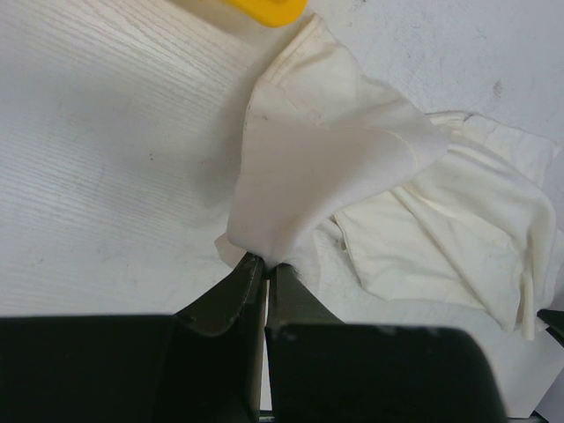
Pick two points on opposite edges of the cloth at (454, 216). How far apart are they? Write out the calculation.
Physical size ≈ 22.9 cm
Opposite edges: (432, 300), (482, 117)
Size in the image = √((482 − 432)² + (300 − 117)²) = 190 px
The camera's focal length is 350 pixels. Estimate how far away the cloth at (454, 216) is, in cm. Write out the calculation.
Distance from the camera = focal length × physical size / size in the image = 350 × 22.9 / 190 = 42.2 cm
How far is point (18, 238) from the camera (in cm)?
23.9
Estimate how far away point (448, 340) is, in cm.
3.2
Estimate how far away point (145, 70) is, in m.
0.234
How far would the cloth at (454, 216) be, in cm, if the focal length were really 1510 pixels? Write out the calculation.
Distance from the camera = focal length × physical size / size in the image = 1510 × 22.9 / 190 = 182.0 cm
